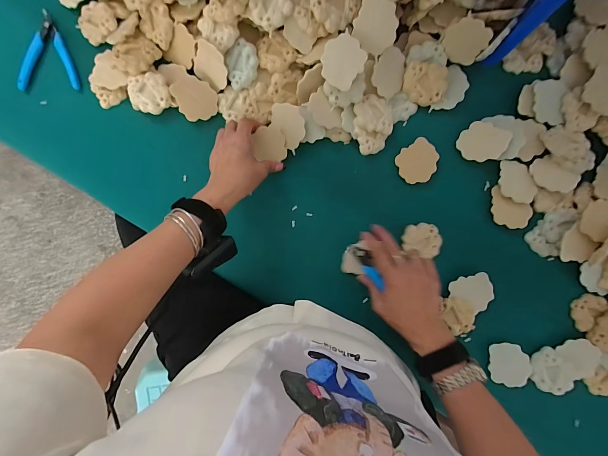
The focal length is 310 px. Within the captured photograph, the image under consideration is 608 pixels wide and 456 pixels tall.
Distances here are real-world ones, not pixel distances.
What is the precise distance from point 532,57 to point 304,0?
1.120ft

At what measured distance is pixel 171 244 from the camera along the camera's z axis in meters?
0.331

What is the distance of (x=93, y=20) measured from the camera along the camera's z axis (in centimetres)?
47.3

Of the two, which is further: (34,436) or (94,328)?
(94,328)

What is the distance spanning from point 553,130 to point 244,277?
1.631 ft

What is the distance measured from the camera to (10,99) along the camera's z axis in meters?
0.482

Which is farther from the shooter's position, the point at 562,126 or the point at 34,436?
the point at 562,126

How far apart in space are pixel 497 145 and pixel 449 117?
78mm

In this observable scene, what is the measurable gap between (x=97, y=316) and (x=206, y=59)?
36.6 centimetres

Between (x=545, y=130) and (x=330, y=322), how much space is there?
0.411 m

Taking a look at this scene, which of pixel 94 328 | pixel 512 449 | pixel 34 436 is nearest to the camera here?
pixel 34 436

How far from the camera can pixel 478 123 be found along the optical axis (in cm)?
45.7

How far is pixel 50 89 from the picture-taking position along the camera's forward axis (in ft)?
1.586

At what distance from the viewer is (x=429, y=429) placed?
0.732 feet

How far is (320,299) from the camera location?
478mm

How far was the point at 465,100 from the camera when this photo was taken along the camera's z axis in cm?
46.0

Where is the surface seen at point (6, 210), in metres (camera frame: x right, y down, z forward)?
(-1.157, -0.068, 1.222)

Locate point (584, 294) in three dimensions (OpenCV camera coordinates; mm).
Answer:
(407, 97, 456)

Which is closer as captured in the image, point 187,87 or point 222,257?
point 222,257

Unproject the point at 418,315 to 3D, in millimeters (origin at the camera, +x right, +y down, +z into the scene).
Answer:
(143, 109, 391)

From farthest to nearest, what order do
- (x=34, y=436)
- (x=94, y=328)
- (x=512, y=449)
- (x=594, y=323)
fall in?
(x=594, y=323), (x=512, y=449), (x=94, y=328), (x=34, y=436)

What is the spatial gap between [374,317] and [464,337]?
0.141 m

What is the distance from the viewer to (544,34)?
1.482 feet
